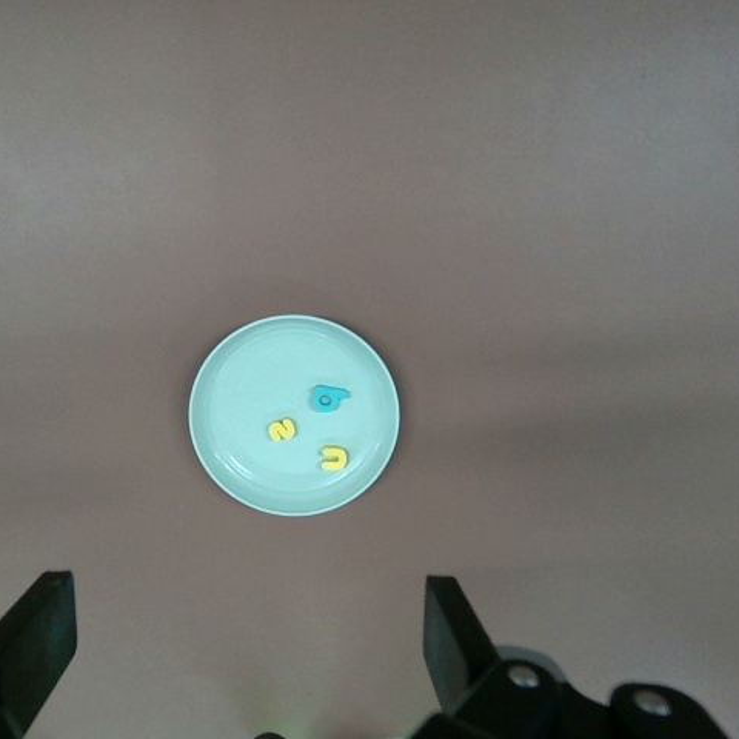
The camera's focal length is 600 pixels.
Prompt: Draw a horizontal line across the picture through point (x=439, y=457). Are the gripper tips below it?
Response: Yes.

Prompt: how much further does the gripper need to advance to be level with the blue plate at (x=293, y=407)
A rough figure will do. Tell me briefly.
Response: The blue plate at (x=293, y=407): 42 cm.

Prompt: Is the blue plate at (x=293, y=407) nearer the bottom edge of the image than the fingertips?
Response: No.

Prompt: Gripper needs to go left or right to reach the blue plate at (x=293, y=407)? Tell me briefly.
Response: right

